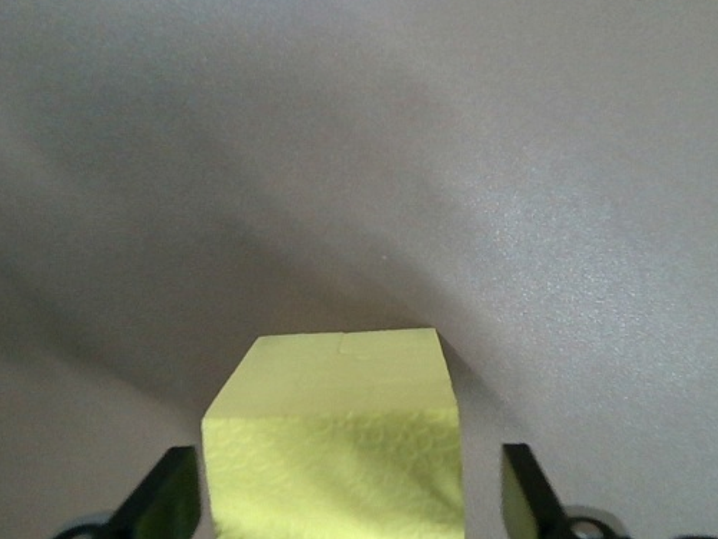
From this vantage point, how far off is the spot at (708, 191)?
172 mm.
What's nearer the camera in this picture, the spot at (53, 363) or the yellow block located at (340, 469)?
The yellow block located at (340, 469).
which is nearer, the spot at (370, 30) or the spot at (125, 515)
The spot at (125, 515).
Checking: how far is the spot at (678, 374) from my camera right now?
183 mm.
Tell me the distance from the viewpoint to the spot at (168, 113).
177 mm.
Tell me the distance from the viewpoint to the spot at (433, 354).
158 mm.
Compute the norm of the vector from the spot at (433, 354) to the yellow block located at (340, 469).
47 mm.
